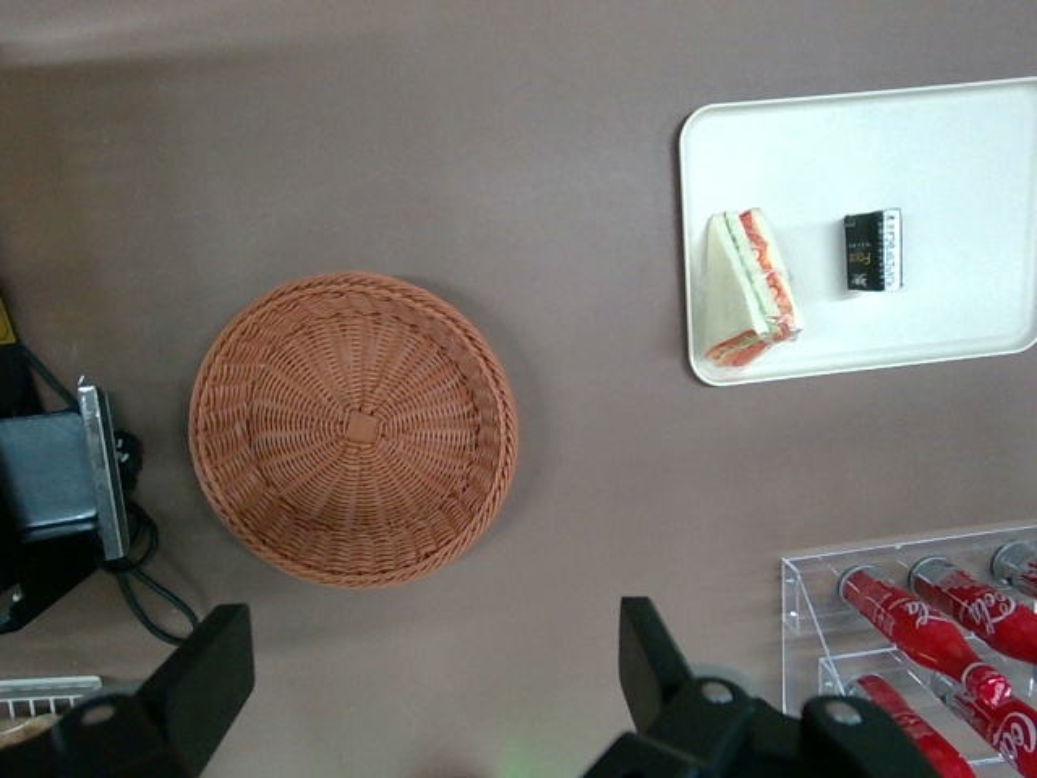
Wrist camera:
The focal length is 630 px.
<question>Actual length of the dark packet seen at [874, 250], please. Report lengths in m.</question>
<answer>I'd say 0.071 metres.</answer>
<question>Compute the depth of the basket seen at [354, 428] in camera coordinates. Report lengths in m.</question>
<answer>0.607 metres.</answer>
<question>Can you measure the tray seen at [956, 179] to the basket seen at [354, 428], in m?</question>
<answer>Roughly 0.640 metres.</answer>
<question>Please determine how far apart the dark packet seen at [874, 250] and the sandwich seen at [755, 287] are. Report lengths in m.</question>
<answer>0.138 metres</answer>
